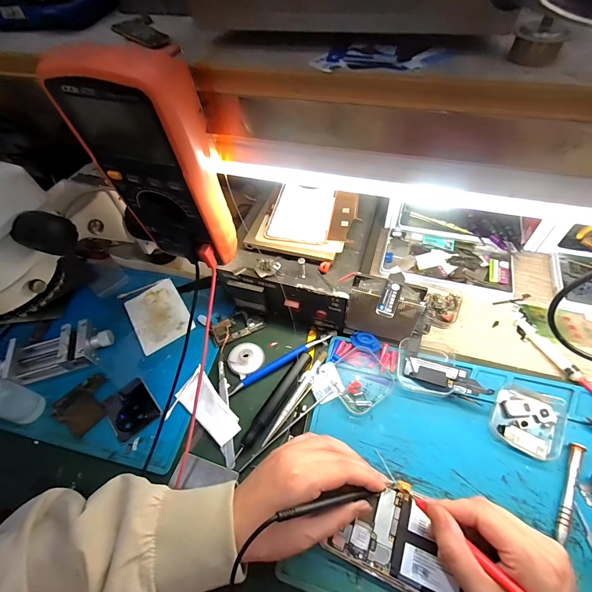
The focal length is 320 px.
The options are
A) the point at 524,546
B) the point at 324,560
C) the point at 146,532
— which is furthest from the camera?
the point at 324,560

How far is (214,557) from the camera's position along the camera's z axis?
248 mm

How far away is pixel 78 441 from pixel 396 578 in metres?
0.353

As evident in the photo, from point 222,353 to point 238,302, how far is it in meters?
0.068

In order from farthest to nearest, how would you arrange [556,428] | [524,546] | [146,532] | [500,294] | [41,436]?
[500,294]
[41,436]
[556,428]
[146,532]
[524,546]

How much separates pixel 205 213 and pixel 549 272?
18.62 inches

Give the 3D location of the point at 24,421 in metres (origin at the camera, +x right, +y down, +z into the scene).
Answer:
(-0.313, 0.145, 0.370)

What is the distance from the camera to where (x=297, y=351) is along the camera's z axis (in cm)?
40.0

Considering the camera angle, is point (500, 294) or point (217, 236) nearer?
point (217, 236)

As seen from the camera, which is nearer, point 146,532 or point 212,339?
point 146,532

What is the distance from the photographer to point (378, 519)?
298mm

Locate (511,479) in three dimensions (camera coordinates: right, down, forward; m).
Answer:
(0.212, 0.180, 0.314)

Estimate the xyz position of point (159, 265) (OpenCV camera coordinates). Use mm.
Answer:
(-211, -47, 493)

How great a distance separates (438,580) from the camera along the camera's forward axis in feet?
0.883

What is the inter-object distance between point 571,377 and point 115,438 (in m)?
0.518

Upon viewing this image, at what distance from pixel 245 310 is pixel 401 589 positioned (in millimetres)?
329

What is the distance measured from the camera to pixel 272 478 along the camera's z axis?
270 mm

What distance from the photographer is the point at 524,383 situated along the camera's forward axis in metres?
0.363

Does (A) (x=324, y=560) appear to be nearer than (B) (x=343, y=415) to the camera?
Yes

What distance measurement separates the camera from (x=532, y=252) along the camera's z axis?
0.467 metres

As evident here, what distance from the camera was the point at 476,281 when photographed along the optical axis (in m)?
0.451

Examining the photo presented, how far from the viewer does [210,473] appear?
337 millimetres

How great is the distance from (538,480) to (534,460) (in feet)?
0.059
